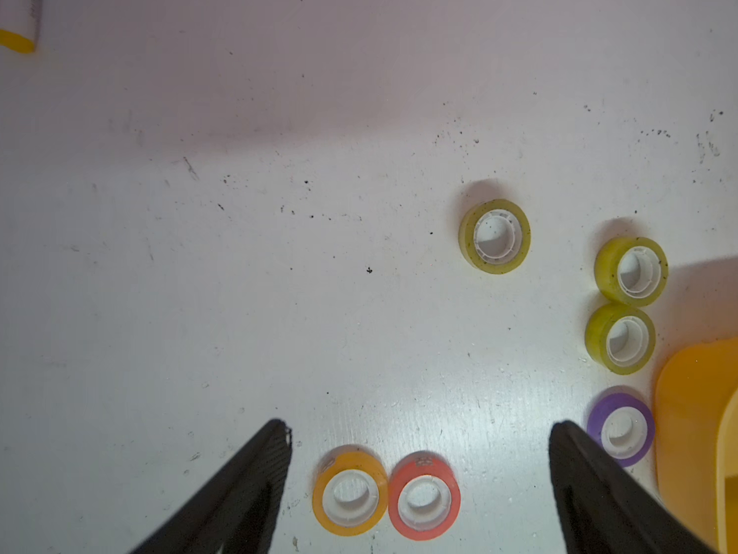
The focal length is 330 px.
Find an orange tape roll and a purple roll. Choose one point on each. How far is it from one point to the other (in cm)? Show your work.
Orange tape roll: at (424, 488), depth: about 25.2 cm
Purple roll: at (609, 406), depth: about 26.0 cm
Gap across the image: about 15.5 cm
Depth gap = 26.0 - 25.2 = 0.8 cm
Distance = sqrt(gap across the image^2 + depth gap^2) = sqrt(15.5^2 + 0.8^2) = 15.5 cm
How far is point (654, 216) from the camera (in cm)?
26.1
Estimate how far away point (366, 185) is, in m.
0.233
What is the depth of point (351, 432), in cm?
24.2
